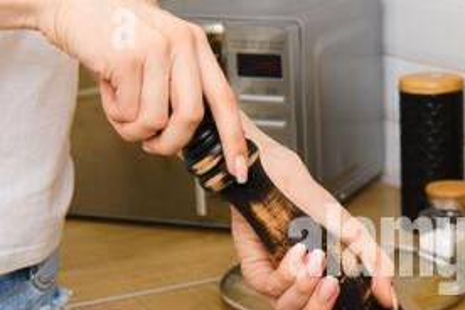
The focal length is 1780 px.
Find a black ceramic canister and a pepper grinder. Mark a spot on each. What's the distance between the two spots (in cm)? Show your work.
Black ceramic canister: pixel (430, 133), depth ≈ 196.2 cm
Pepper grinder: pixel (273, 219), depth ≈ 138.2 cm
Offset across the image ≈ 17.7 cm
Depth offset = 196.2 - 138.2 = 58.0 cm
Distance = sqrt(offset across the image^2 + depth offset^2) = sqrt(17.7^2 + 58.0^2) = 60.6 cm
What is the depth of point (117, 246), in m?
2.004
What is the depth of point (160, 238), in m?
2.038
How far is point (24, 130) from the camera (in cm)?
156.7
